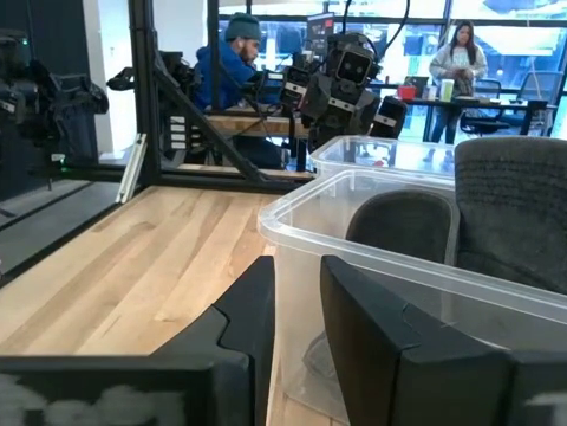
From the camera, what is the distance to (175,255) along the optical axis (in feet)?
1.68

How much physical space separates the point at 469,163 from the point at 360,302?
22.3 centimetres

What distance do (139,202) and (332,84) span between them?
1.304 ft

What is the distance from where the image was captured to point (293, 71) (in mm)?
571

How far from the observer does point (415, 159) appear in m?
0.50

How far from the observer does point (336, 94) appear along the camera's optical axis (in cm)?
55.4

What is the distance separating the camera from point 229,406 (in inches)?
1.63

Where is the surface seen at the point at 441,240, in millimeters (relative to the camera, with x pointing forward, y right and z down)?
(290, 118, 21)

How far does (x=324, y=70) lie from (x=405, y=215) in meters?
0.33

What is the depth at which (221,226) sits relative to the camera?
0.61m

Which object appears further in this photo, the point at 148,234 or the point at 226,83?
the point at 226,83

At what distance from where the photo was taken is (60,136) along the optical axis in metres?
0.81

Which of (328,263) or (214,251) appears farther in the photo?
(214,251)

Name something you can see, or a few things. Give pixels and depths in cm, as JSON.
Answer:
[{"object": "dark grey hat", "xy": [554, 213], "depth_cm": 21.6}]

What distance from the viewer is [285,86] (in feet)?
1.91

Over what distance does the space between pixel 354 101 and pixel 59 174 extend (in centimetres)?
65.8

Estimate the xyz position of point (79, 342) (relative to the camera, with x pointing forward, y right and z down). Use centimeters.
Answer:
(34.3, -18.8, 11.9)

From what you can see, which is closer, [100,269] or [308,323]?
[308,323]
